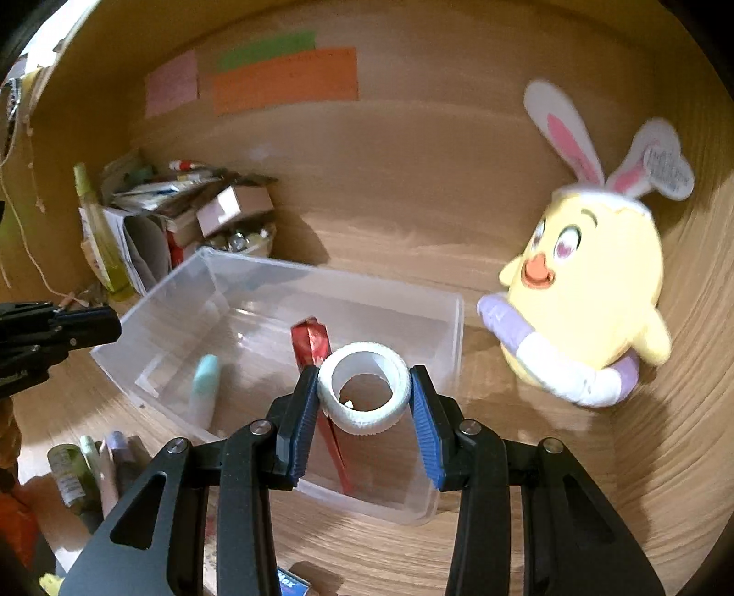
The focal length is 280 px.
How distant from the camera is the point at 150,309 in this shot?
7.99 inches

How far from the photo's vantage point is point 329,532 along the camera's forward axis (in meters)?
0.14

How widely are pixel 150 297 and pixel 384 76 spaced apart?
0.31m

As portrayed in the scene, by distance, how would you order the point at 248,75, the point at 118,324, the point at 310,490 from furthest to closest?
the point at 248,75 > the point at 118,324 > the point at 310,490

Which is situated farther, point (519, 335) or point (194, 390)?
point (194, 390)

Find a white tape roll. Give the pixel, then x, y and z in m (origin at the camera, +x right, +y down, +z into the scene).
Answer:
(365, 388), at (0.003, 0.070, 0.234)

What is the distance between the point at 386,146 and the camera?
0.873 ft

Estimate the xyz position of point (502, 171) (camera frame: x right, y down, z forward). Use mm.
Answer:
(143, -136, 240)

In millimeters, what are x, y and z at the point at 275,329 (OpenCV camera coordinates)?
(-89, 25, 282)

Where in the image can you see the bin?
(452, 339)

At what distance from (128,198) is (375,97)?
1.116 feet

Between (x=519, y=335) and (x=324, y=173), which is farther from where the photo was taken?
(x=324, y=173)

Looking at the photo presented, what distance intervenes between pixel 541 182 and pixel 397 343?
22.3 centimetres

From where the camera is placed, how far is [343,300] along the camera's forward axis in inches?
9.59

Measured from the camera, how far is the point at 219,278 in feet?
0.91

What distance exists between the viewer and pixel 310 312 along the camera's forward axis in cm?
26.7

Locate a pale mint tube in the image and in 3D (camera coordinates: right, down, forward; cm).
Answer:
(204,390), at (-12.9, 7.0, 20.1)

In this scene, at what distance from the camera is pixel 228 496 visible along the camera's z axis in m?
0.05

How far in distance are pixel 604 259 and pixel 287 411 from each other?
201mm

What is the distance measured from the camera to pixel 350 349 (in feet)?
0.41
